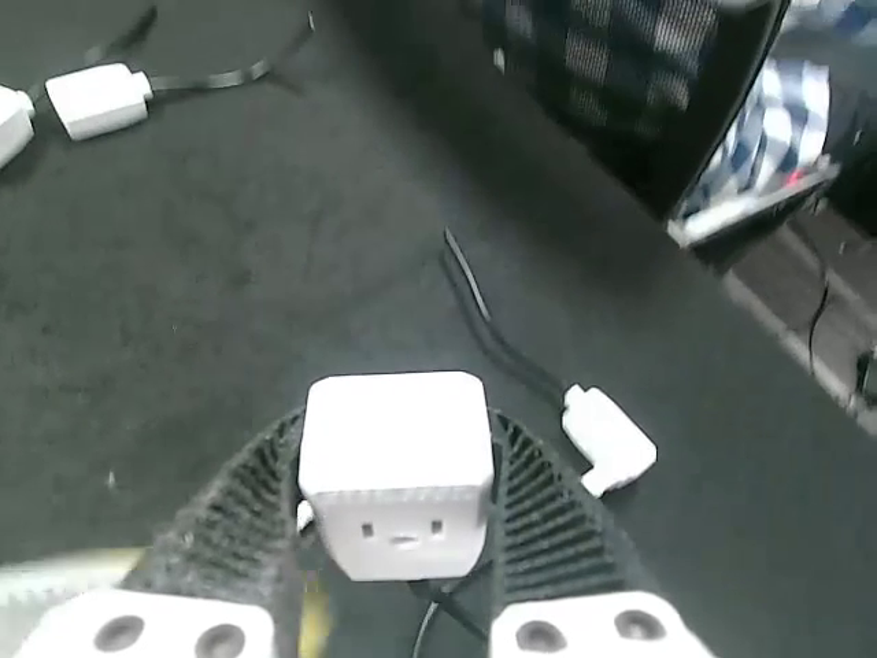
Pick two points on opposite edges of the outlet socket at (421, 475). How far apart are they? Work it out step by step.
Physical size ≈ 3.4 cm
Endpoints: (299, 481), (493, 473)
Apparent size = √((493 - 299)² + (481 - 473)²) = 194 px
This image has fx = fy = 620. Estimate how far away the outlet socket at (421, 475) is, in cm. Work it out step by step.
Depth = focal length · physical size / apparent size = 620 · 3.4 / 194 = 10.9 cm
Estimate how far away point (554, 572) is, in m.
0.086
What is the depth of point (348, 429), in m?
0.112
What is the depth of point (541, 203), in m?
0.445
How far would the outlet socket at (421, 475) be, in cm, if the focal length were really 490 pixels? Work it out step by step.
Depth = focal length · physical size / apparent size = 490 · 3.4 / 194 = 8.6 cm
